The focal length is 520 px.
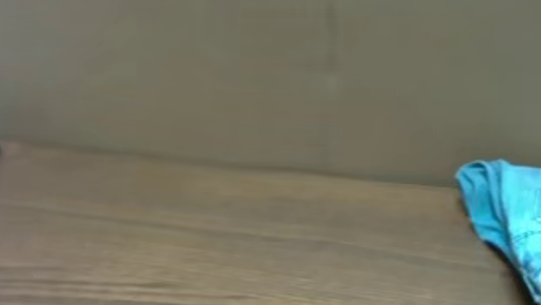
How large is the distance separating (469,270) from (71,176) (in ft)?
1.547

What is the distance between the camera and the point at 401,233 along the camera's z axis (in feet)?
1.693

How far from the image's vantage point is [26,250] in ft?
1.661

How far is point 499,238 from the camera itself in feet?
1.571

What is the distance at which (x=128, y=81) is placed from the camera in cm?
68.1

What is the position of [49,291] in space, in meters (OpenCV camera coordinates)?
(-0.179, 0.114, 0.449)

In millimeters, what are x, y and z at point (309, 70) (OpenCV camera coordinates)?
(47, -94, 603)

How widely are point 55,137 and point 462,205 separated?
0.547 meters

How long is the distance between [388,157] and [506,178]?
156 millimetres

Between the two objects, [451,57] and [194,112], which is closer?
[451,57]

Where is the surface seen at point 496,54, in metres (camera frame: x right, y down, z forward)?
(0.241, -0.105, 0.534)

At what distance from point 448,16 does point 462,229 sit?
0.223m

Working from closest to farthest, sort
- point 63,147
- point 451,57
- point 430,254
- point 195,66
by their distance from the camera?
point 430,254 → point 451,57 → point 195,66 → point 63,147

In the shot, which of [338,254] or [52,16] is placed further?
[52,16]

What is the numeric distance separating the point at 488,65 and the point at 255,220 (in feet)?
0.982

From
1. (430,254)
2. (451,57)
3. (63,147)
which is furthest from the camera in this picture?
(63,147)

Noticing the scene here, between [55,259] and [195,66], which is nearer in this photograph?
[55,259]

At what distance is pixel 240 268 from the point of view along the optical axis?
46.8cm

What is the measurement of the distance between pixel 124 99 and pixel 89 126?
0.074m

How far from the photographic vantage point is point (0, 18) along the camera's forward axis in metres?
0.695

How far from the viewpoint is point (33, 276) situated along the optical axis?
0.467 meters

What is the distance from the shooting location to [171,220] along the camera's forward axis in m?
0.555

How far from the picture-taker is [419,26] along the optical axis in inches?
21.46
